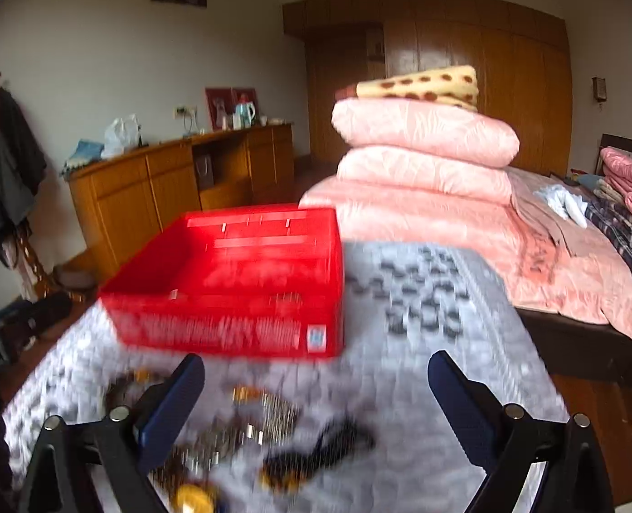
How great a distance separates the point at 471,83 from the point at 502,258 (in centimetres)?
60.9

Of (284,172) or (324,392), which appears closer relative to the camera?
(324,392)

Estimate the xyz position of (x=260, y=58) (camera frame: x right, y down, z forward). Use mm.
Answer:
(-651, -2391, 2673)

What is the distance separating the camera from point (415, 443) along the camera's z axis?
155 mm

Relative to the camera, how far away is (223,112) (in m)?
2.42

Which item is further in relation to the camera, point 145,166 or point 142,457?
point 145,166

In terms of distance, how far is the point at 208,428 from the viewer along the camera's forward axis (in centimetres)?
17.2

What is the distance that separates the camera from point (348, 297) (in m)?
0.32

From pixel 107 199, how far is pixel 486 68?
12.188 feet

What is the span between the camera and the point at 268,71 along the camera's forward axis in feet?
9.40

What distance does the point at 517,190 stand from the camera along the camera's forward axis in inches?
30.66

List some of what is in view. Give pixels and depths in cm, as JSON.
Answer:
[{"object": "box", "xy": [244, 279], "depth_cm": 36.3}, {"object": "sideboard", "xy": [171, 184], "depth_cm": 159.2}]

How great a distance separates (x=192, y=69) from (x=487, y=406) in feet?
9.23

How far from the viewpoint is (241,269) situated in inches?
15.16

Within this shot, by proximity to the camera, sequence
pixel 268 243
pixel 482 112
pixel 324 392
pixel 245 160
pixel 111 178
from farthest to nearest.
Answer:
pixel 482 112 > pixel 245 160 > pixel 111 178 > pixel 268 243 > pixel 324 392

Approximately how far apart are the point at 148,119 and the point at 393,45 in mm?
2743

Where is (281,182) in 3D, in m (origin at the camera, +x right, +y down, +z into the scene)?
(-0.354, -0.771, 2.823)

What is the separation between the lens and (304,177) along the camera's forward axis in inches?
125.36
